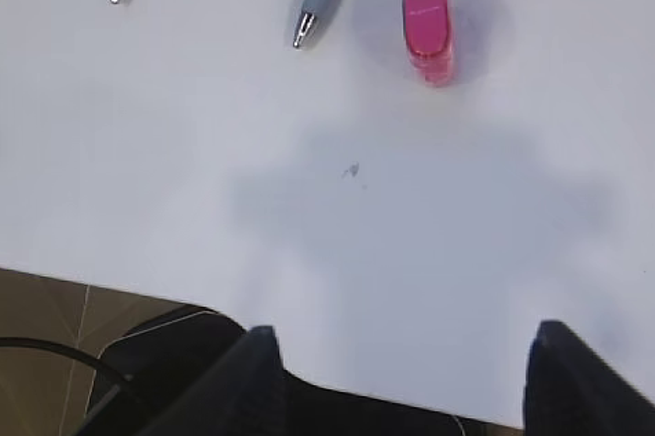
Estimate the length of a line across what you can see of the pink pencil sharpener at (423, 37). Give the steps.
Actual size ≈ 1.9 cm
Opposite edges: (404, 39), (452, 34)
Apparent size = √((452 - 404)² + (39 - 34)²) = 48 px
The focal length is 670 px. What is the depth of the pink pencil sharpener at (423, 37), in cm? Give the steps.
Depth = focal length · actual size / apparent size = 670 · 1.9 / 48 = 26.5 cm
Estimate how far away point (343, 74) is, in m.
0.31
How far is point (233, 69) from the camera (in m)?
0.32
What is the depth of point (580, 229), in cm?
29.0
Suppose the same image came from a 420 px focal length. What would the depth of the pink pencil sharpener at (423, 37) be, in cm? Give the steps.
Depth = focal length · actual size / apparent size = 420 · 1.9 / 48 = 16.6 cm
